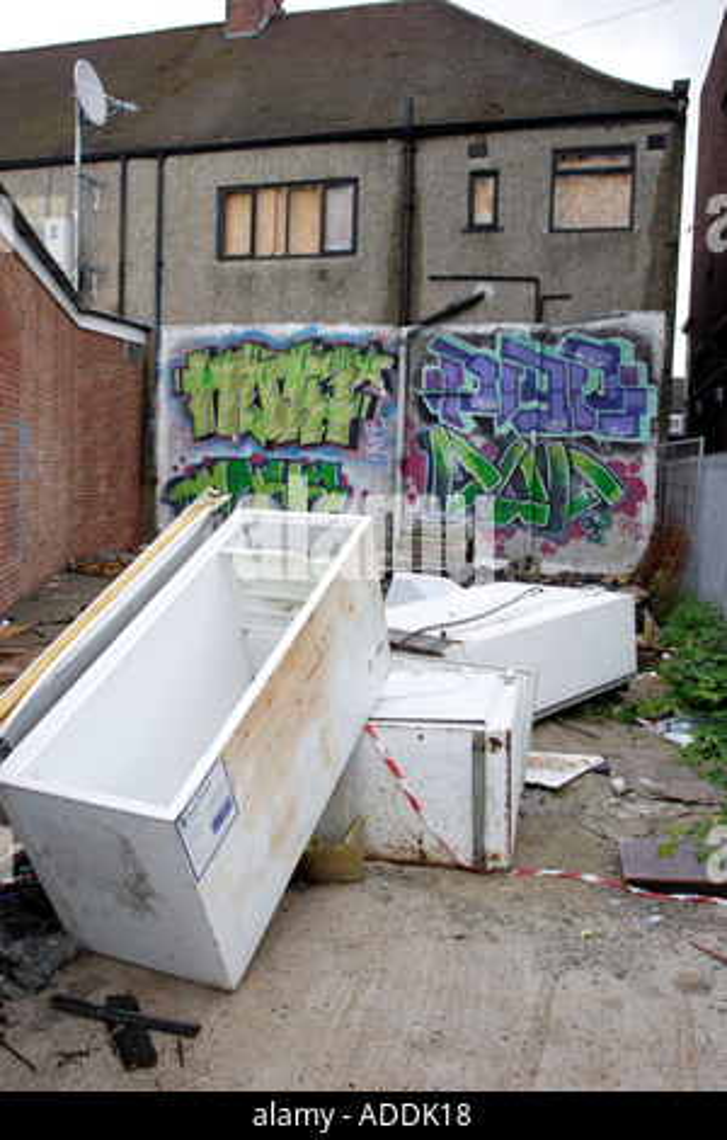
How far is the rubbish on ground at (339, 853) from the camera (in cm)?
370.7
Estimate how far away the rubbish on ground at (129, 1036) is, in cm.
266.4
